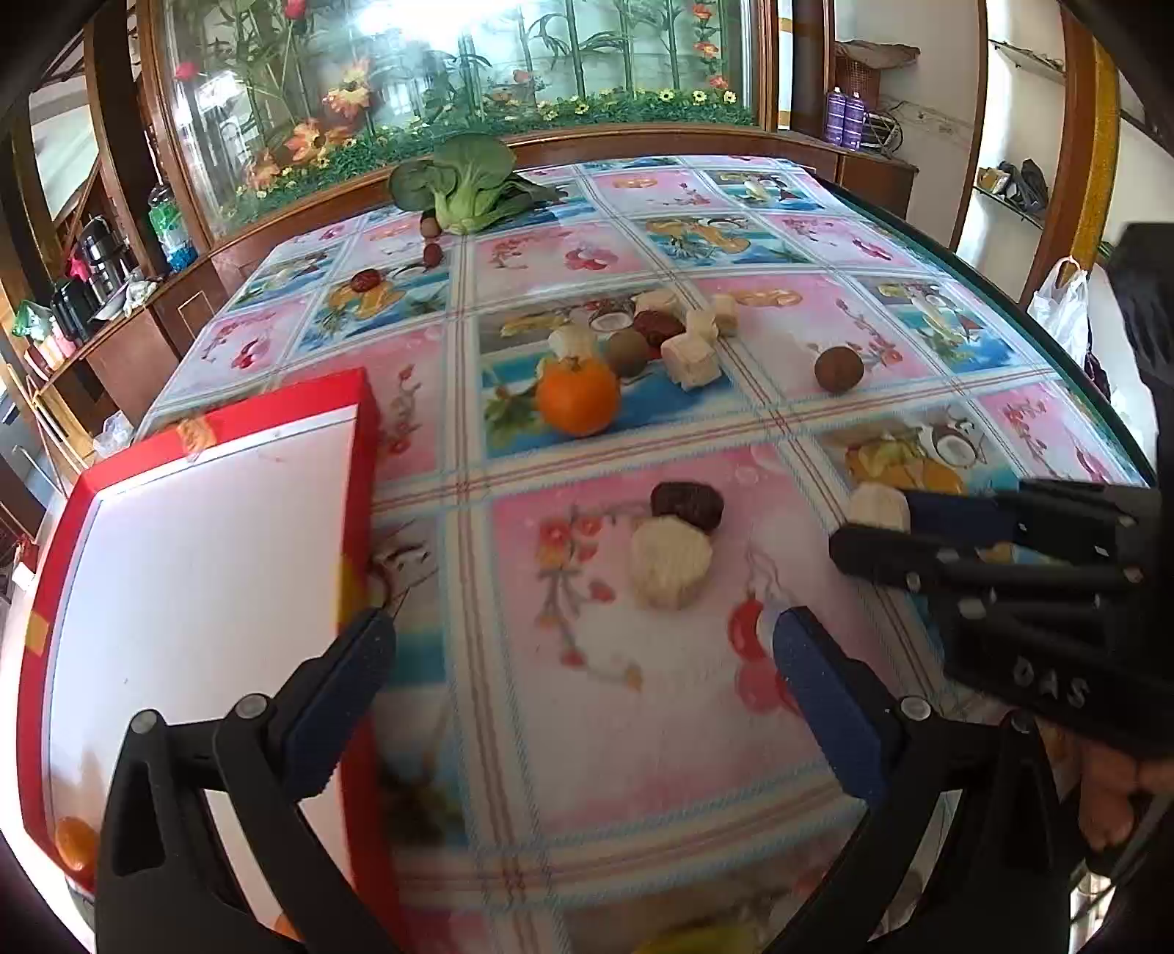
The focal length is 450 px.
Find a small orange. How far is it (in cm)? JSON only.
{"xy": [577, 395], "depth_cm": 17.9}
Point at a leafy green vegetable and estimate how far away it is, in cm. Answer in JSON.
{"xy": [470, 183], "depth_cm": 34.8}
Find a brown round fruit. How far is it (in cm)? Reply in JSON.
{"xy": [837, 369], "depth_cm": 19.3}
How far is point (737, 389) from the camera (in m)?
0.210
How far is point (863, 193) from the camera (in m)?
1.063
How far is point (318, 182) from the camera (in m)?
0.903
